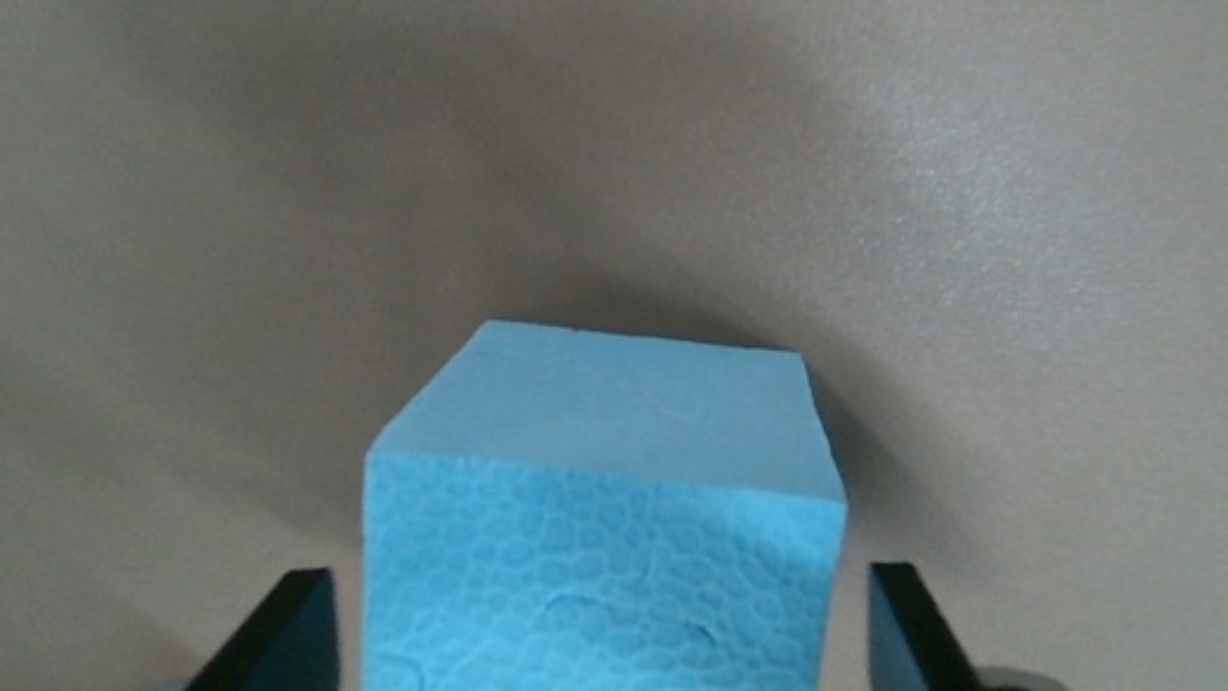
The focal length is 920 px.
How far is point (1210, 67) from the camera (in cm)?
15.1
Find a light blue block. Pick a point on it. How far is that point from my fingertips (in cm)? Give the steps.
Where the fingertips would meet: pixel (603, 583), depth: about 16.4 cm
Light blue block: pixel (602, 517), depth: about 10.8 cm
Ahead = object depth - fingertip depth = 10.8 - 16.4 = -5.6 cm
Right of the fingertips: about 0.4 cm
Down from the fingertips: about -2.8 cm
Total distance = sqrt(ahead^2 + right^2 + down^2) = sqrt((-5.6)^2 + 0.4^2 + (-2.8)^2) = 6.3 cm
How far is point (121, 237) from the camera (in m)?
0.17
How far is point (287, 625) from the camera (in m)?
0.13
